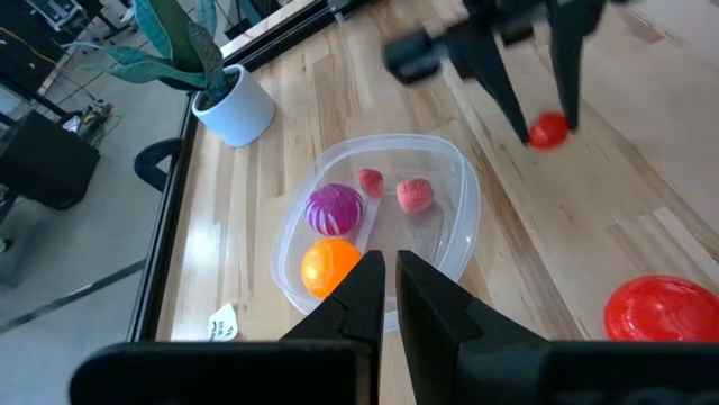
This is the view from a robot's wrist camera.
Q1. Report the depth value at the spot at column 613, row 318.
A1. Maybe 0.200 m.

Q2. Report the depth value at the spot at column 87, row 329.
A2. Maybe 2.005 m.

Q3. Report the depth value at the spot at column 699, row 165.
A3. Maybe 0.242 m.

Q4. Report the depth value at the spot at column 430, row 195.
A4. Maybe 0.318 m.

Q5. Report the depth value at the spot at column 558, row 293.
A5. Maybe 0.240 m.

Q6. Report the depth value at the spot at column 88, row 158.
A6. Maybe 3.201 m.

